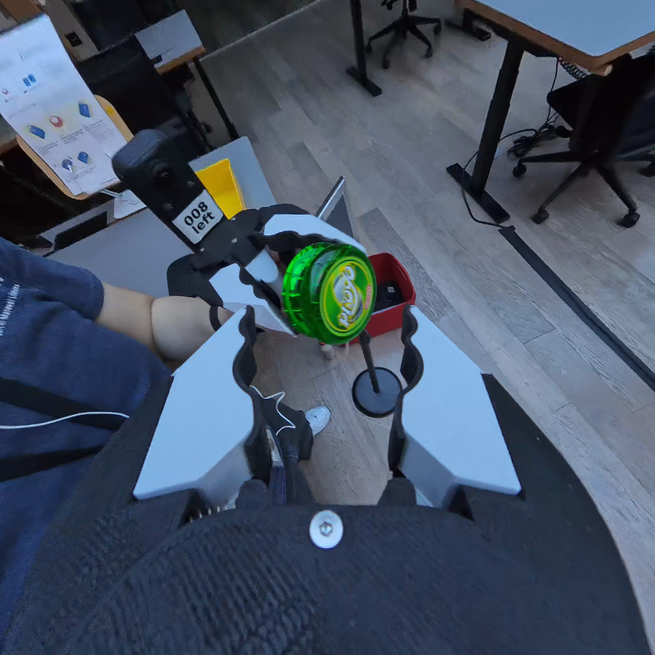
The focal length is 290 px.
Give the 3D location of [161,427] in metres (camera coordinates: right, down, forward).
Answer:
(-0.042, 0.026, 0.074)

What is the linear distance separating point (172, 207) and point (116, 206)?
1.37 meters

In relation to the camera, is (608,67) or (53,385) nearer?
(53,385)

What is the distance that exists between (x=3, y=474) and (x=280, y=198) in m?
2.26

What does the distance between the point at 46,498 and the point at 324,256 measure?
0.27 meters

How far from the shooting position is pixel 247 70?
3.25 metres

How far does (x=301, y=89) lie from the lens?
280.3 cm

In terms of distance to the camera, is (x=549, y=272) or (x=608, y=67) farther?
(x=549, y=272)

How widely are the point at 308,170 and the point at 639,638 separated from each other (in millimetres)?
2560

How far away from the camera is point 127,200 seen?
4.112 feet

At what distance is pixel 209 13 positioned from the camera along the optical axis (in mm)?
3465

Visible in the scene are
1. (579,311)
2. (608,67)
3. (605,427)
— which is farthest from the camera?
(579,311)

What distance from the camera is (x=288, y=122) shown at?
2604mm

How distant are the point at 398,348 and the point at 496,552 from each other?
1.45 meters

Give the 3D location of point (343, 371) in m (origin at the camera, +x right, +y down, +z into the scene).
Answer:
(0.086, 0.231, 1.473)

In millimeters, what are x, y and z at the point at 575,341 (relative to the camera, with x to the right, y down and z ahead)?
(1130, 66, 1278)

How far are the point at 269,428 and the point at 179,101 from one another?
7.178 feet

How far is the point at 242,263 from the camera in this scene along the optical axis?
24.0 centimetres

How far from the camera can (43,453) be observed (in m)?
0.22

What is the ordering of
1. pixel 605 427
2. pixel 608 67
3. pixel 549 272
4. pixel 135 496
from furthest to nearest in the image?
pixel 549 272
pixel 605 427
pixel 608 67
pixel 135 496

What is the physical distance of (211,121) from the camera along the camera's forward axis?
2.88 metres

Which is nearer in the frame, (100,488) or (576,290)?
(100,488)

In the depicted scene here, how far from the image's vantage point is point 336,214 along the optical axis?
23.37 inches
